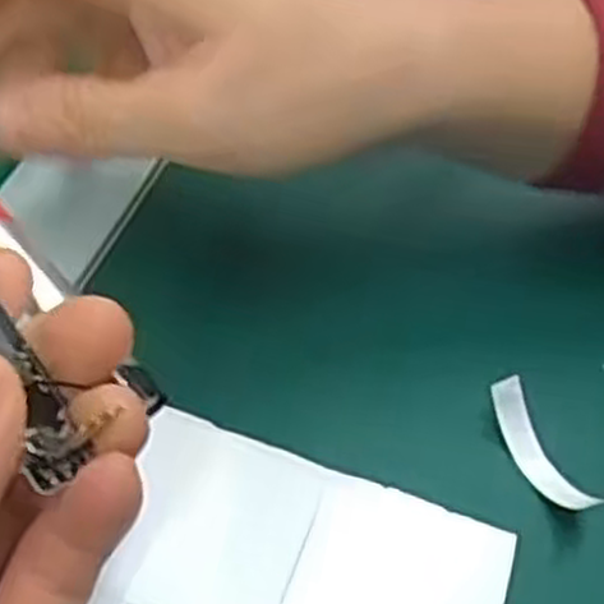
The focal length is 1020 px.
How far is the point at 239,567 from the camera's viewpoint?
24.5cm

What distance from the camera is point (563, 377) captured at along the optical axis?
11.62 inches

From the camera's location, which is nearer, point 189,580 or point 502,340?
point 189,580

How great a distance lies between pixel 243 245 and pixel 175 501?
3.61 inches

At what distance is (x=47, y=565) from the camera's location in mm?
171

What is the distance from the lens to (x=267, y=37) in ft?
0.788

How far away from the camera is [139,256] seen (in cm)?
30.4

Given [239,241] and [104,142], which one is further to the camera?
[239,241]

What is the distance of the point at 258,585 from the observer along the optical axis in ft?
0.792

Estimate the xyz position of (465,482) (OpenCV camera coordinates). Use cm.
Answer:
(4.3, 4.8, 26.9)

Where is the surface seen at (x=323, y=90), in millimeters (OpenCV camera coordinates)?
(5, -49, 244)

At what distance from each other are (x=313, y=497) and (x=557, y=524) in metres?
0.063

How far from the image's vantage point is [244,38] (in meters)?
0.241

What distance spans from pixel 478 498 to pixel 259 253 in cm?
10.2

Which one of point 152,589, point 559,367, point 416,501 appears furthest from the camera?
point 559,367

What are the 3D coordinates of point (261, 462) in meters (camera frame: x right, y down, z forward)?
(-0.011, 0.042, 0.265)

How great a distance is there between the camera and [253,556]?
0.811 ft

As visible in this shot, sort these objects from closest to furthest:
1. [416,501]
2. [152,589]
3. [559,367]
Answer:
[152,589]
[416,501]
[559,367]

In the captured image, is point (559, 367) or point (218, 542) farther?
point (559, 367)

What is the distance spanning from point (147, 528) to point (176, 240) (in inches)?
3.79

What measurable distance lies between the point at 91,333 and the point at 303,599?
0.107 meters

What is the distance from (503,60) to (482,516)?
11.2cm

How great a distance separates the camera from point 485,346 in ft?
0.990
